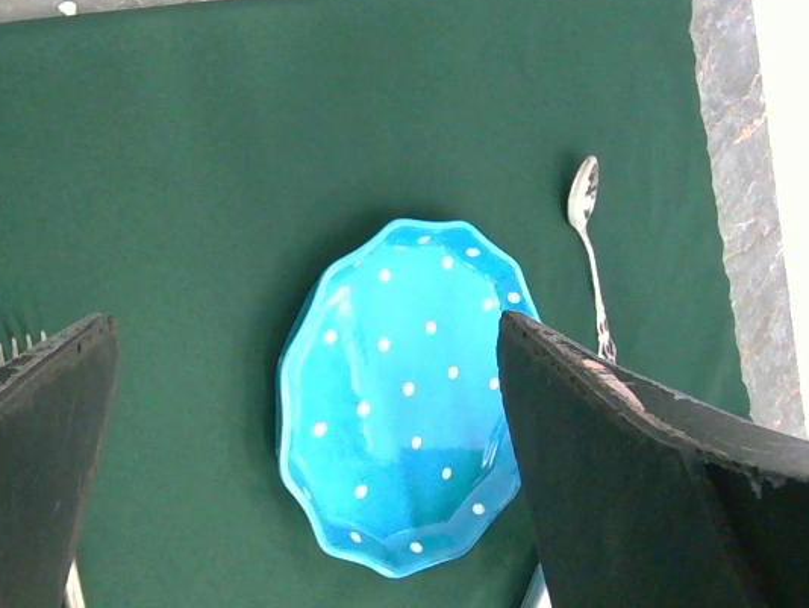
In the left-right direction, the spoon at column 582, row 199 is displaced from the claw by 19 cm right.
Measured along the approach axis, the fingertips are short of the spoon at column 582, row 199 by 24 cm.
